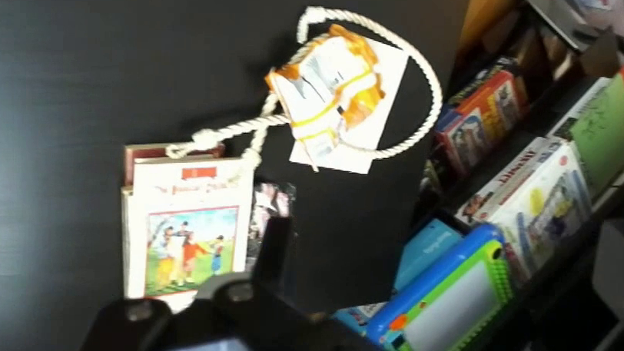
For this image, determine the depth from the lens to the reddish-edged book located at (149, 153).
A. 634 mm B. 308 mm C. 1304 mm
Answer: A.
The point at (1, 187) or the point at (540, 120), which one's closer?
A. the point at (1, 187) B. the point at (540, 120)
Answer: A.
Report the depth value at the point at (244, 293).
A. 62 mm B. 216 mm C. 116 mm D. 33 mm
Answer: C.
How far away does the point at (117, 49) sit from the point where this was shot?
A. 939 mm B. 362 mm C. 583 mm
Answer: C.
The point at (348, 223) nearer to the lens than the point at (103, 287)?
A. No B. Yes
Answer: A.
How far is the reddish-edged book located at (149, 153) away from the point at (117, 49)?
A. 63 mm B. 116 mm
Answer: B.
